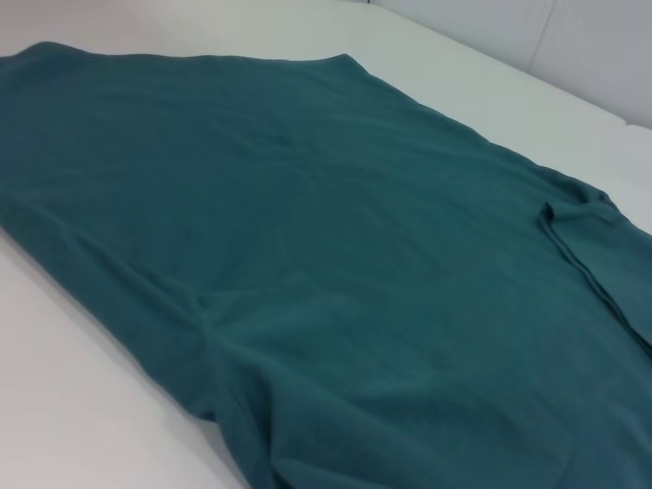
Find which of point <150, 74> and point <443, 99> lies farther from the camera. point <443, 99>
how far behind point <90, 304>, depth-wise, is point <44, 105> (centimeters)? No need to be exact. 19
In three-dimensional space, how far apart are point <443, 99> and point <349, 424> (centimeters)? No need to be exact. 61
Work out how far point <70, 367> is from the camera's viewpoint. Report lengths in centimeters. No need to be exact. 30
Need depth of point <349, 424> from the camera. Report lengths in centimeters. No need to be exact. 29
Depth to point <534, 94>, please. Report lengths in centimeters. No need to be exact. 94
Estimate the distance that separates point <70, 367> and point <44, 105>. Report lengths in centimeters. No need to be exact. 31
